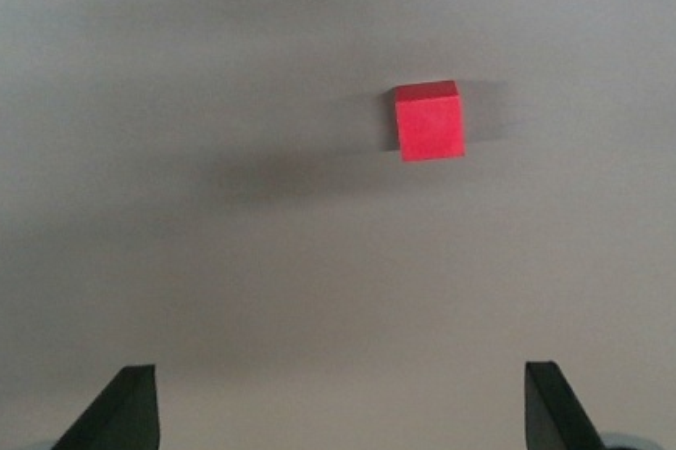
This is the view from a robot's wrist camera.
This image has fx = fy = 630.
How far does the small red cube lie from the point of view of this shot? Measure in centimeters. Return JSON.
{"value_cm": 34.3}
is the small red cube thinner than 5.2 cm across
Return JSON.
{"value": true}
